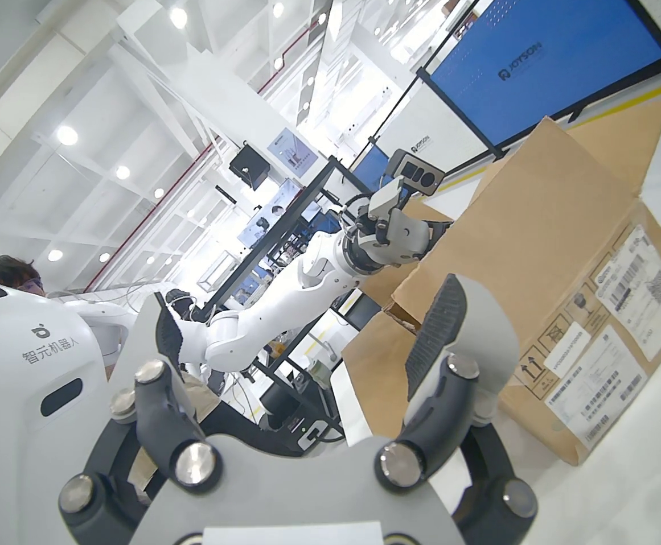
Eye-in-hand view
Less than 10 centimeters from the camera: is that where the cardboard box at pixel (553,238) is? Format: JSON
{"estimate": false}
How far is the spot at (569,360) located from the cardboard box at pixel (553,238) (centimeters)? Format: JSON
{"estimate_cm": 12.5}
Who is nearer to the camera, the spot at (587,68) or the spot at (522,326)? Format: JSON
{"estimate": "spot at (522,326)"}
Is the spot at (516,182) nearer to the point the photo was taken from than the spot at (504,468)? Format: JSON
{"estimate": false}
